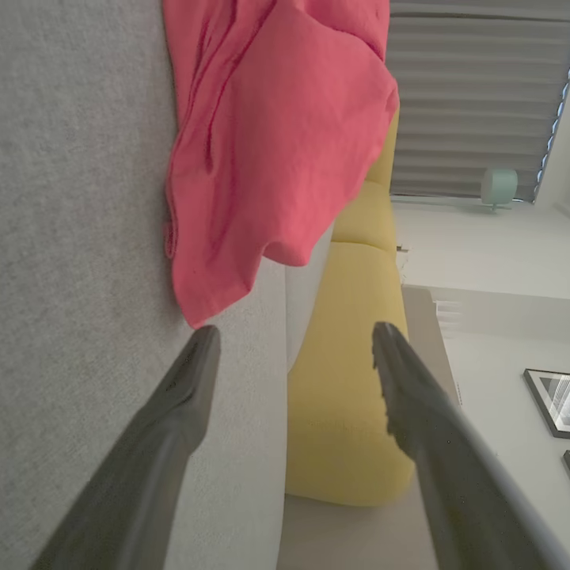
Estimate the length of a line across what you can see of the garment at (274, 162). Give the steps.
Real size ≈ 11.1 cm
Edge pixels: (170, 164), (375, 161)
Size in the image = √((375 − 170)² + (164 − 161)²) = 205 px
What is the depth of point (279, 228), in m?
0.171
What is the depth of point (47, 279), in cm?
12.9
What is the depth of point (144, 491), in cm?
6.2
